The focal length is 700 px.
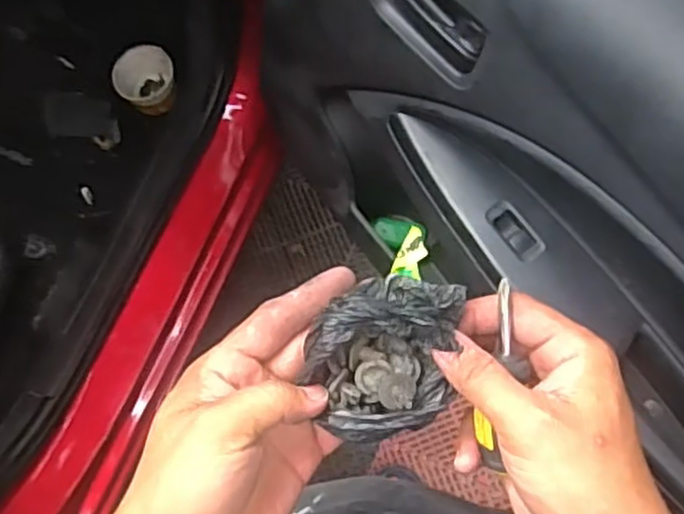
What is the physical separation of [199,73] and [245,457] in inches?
34.32

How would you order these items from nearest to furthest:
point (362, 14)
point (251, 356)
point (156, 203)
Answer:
1. point (251, 356)
2. point (362, 14)
3. point (156, 203)

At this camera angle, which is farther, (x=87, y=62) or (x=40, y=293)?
(x=87, y=62)

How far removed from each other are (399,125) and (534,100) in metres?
0.175

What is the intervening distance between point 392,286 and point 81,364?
29.58 inches

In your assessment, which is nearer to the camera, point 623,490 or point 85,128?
point 623,490

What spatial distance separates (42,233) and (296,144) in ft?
1.355

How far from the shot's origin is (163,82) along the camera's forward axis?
3.792 feet

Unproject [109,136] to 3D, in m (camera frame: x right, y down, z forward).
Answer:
(-0.375, -0.195, 1.135)

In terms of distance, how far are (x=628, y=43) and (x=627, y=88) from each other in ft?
0.089

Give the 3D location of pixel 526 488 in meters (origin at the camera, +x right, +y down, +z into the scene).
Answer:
(0.083, 0.104, 0.317)

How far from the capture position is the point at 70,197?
1125mm

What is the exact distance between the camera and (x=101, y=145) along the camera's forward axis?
1137mm

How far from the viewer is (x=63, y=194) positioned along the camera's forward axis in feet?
3.687

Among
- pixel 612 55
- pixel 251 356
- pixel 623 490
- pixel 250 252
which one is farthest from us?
pixel 250 252

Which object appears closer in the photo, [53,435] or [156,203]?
[53,435]

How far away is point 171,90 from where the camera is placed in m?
1.156

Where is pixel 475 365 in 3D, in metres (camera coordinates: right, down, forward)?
(0.064, 0.052, 0.337)

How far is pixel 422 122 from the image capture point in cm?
64.9

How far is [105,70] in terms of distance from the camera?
1.153 meters

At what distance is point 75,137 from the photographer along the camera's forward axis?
1138mm

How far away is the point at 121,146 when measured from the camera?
1.136 m

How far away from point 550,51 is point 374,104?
0.235 m
